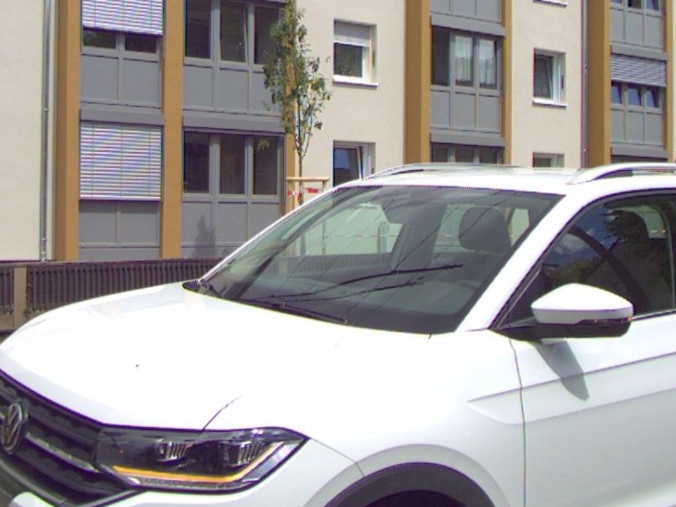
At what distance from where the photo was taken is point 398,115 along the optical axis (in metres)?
22.3

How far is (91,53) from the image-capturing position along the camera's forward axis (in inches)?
657

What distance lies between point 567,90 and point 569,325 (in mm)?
24469

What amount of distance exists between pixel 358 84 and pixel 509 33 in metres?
5.40

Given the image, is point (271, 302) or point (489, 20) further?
point (489, 20)

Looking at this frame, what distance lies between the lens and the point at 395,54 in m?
22.1

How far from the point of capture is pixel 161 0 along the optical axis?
1745 centimetres

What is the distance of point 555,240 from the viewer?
3.26 metres

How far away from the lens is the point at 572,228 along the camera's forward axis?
3.50 m

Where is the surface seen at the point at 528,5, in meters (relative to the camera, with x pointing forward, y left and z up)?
(25.17, -4.95, 6.33)

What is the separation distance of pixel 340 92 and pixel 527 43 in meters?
6.72

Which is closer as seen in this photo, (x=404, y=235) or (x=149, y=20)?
(x=404, y=235)

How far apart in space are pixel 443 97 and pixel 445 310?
20.3 m

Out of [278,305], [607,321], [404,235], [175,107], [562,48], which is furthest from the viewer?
[562,48]

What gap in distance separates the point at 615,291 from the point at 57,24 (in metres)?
15.3

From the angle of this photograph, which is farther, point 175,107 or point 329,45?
point 329,45

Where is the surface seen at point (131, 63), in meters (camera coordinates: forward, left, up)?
(17.19, 3.98, 3.53)

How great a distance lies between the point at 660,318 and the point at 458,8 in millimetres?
20579

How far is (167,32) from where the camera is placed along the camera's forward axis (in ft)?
57.8

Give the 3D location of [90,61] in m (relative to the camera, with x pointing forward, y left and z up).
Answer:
(16.62, 4.65, 3.47)

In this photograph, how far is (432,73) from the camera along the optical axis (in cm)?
2464

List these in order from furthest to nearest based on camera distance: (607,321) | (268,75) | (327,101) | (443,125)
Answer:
(443,125) → (327,101) → (268,75) → (607,321)

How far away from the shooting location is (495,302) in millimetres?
2883
